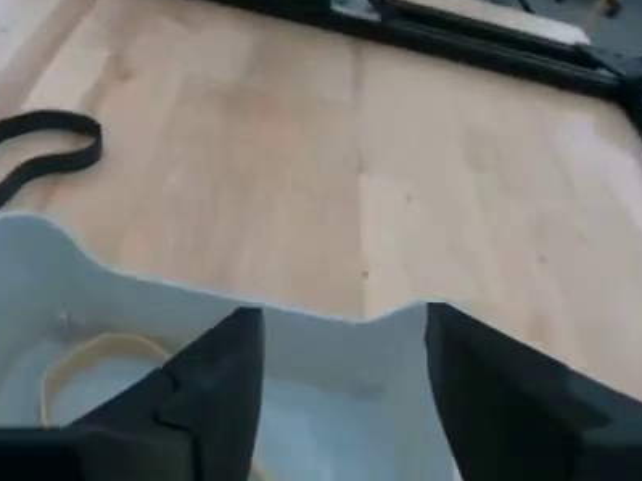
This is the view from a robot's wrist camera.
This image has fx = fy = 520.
How far does the camera sit from the spot at (32, 269)?
[1] 19.3 cm
[2] 10.2 cm
[3] 36.5 cm
[4] 69.0 cm

1

how far away is the spot at (182, 314) from the spot at (100, 394)
[1] 8.9 cm
[2] 5.2 cm
[3] 3.0 cm

2

Find the depth of the spot at (182, 314).
[1] 39.9 cm
[2] 21.9 cm
[3] 72.9 cm

2

Of the spot at (311, 340) and the spot at (127, 217), is the latter farther from the camera?
[1] Yes
[2] No

1

How far from the camera would you say the spot at (346, 407) is?
[1] 5.2 cm
[2] 25.0 cm
[3] 11.4 cm

2

Tell me which of the spot at (551, 8) and the spot at (100, 394) is more distant from the lens.
[1] the spot at (100, 394)
[2] the spot at (551, 8)

2

